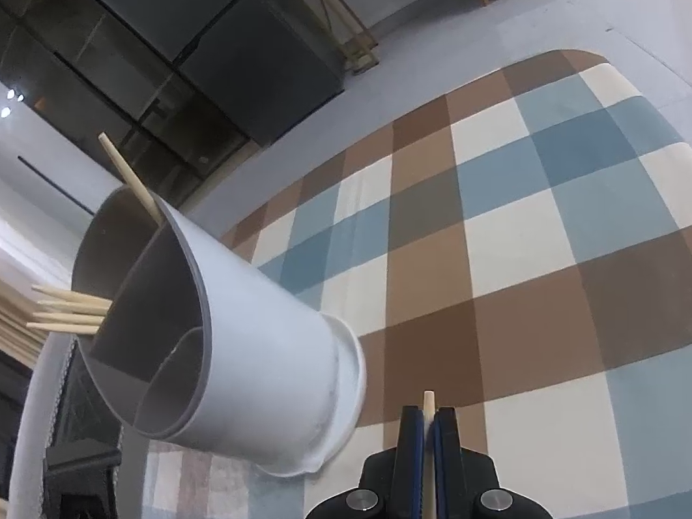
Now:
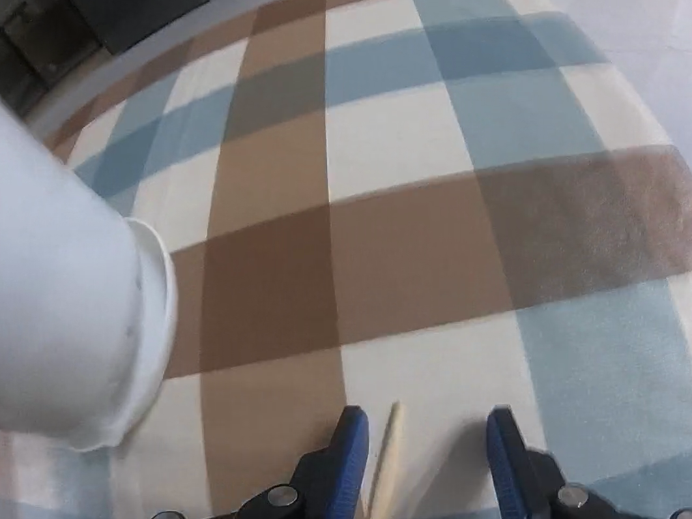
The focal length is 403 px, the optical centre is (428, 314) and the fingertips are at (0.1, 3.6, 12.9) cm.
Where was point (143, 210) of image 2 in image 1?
[330, 305]
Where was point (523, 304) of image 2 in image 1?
[612, 365]
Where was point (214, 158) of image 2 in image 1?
[383, 264]
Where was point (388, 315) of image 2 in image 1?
[517, 379]
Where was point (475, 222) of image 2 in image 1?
[578, 304]
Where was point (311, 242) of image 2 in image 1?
[462, 327]
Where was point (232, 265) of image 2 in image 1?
[406, 346]
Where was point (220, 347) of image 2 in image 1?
[397, 404]
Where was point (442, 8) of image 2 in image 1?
[542, 109]
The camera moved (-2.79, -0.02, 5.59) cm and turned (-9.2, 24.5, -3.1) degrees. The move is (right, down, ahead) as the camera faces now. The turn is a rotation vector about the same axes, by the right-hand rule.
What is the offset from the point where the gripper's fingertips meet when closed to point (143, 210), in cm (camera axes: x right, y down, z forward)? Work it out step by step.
Match in image 1: (330, 305)
Lens distortion: too large to triangulate
Depth by eye ≈ 18.0 cm
Right of the camera ≈ -16.1 cm
Down from the camera ≈ -5.9 cm
From the fingertips = (right, down, depth) - fingertips = (-16.1, -5.9, 18.0) - (0.1, 3.6, 12.9) = (-16.2, -9.5, 5.1) cm
Between the fingers? no
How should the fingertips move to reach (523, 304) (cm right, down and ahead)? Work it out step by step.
Match in image 1: (612, 365)
Lens distortion: too large to triangulate
Depth by eye ≈ 13.9 cm
Right of the camera = (x - centre x) × depth / focal length = (523 - 428) × 13.9 / 403 = 3.3 cm
Down from the camera = (y - centre y) × depth / focal length = (304 - 314) × 13.9 / 403 = -0.3 cm
From the fingertips = (right, down, depth) - fingertips = (3.3, -0.3, 13.9) - (0.1, 3.6, 12.9) = (3.2, -3.9, 1.0) cm
Between the fingers? no
